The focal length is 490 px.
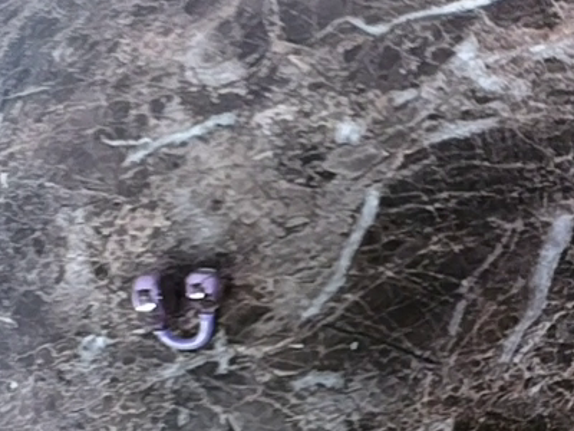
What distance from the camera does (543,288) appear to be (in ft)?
0.371

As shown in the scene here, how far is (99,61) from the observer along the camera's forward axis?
196mm

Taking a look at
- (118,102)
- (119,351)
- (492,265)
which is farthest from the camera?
(118,102)

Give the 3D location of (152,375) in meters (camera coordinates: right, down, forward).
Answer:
(-0.045, 0.053, 0.154)

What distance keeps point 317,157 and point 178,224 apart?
0.052 m

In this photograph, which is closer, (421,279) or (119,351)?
(421,279)

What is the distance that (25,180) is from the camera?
202mm

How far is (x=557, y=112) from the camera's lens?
0.120 metres

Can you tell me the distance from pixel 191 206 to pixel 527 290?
4.17 inches

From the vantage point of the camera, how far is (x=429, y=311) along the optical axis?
12.4 cm

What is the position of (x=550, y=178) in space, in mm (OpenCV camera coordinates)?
(70, -11, 118)

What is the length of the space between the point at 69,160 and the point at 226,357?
0.108 m

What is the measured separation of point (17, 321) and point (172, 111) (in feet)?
0.369

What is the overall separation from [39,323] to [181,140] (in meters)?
0.096

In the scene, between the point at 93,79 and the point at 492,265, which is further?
the point at 93,79

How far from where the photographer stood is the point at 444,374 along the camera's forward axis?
11.9cm

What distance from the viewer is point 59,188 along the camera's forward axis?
0.626 feet

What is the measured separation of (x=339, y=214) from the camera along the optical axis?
0.458ft

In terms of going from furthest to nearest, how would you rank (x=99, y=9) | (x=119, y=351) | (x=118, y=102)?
(x=99, y=9)
(x=118, y=102)
(x=119, y=351)

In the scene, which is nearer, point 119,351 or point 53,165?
point 119,351

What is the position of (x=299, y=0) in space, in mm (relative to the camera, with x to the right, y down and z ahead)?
(4, -75, 161)

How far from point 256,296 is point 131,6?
14.0cm

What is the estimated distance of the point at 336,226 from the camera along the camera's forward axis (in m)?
0.139
